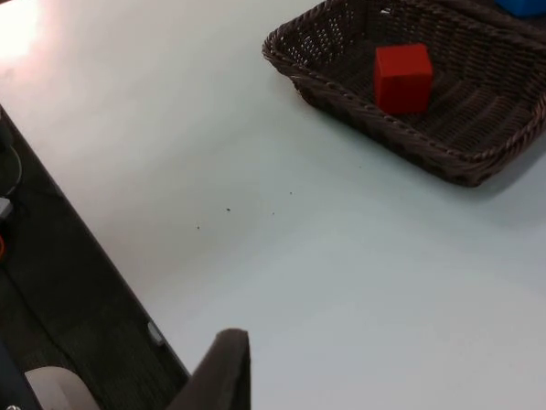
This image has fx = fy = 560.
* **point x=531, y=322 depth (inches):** 16.8
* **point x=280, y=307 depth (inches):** 17.9
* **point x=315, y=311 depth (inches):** 17.7
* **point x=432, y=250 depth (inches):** 18.9
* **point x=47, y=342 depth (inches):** 57.6
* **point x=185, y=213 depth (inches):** 21.0
